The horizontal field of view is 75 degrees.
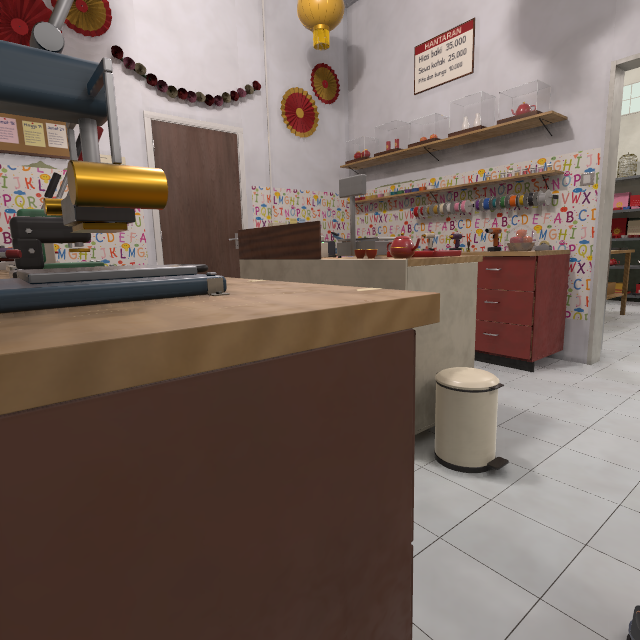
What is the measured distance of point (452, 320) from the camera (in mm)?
1916

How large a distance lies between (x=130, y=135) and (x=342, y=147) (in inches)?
90.31

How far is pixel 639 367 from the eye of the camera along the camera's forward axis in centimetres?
299.7

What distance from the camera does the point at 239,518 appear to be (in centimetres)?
29.4

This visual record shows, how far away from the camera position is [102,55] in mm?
3157

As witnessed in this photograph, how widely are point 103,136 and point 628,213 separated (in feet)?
22.81

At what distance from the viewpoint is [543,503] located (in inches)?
57.27

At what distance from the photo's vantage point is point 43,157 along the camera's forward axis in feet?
9.84

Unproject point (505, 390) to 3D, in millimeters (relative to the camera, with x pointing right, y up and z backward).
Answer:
(1159, -441, -2597)

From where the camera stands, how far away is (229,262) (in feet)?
13.12

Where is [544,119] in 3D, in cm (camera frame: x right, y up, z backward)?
(161.9, 144.6, -299.8)

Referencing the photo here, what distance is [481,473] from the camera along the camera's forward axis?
5.437 ft

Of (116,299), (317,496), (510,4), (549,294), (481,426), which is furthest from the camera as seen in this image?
(510,4)

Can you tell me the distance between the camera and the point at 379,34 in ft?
13.89

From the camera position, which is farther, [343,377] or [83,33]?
[83,33]

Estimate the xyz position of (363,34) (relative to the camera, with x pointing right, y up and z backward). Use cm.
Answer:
(46.0, 301.9, -439.5)

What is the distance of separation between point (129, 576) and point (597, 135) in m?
3.63

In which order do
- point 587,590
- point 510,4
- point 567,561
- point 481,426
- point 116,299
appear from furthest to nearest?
point 510,4
point 481,426
point 567,561
point 587,590
point 116,299

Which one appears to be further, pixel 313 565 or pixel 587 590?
pixel 587 590

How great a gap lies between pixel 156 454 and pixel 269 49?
4643 millimetres

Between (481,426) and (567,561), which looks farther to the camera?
(481,426)

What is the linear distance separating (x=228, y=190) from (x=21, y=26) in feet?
5.82

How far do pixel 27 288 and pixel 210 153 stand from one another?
3.79 meters
